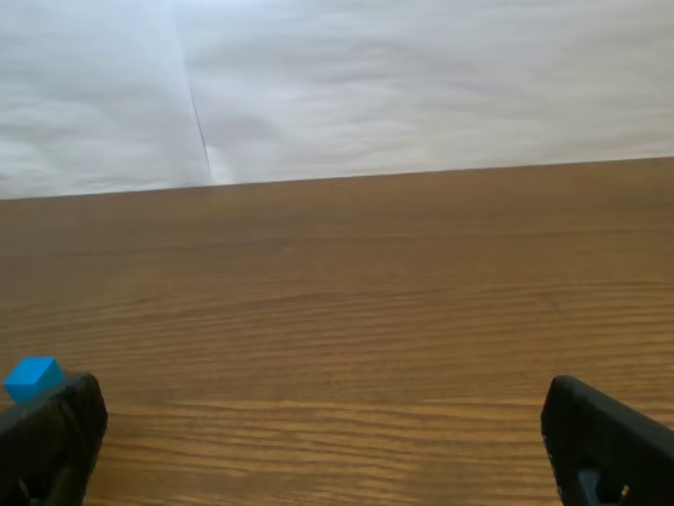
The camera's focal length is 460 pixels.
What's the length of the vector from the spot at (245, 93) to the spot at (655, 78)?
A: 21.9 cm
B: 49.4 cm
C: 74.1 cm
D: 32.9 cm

B

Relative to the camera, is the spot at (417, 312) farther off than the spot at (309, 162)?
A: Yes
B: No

B

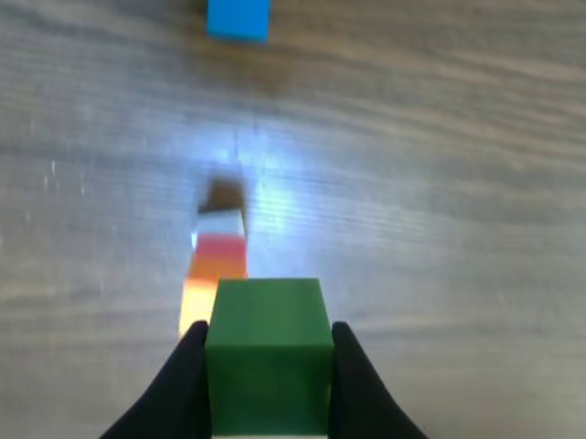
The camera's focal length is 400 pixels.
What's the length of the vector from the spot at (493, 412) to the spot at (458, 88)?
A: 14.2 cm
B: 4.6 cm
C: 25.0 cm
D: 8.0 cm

C

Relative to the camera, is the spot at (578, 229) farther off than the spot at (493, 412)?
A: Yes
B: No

B

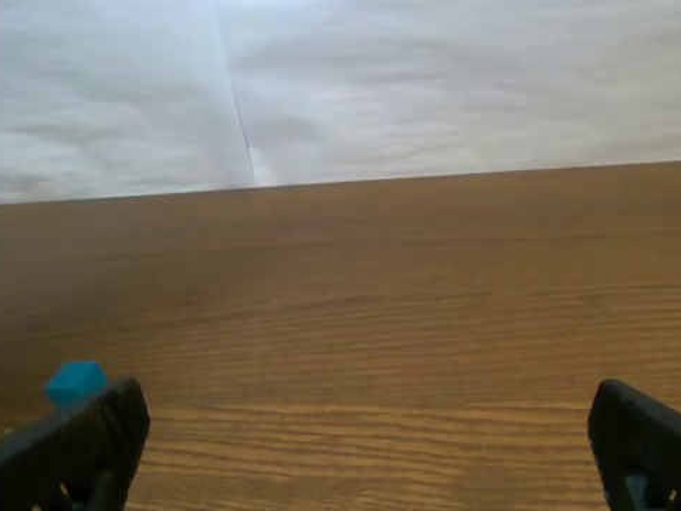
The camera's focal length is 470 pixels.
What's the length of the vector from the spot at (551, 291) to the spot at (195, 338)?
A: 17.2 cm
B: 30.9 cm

B

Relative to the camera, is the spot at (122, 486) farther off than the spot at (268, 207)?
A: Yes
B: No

B

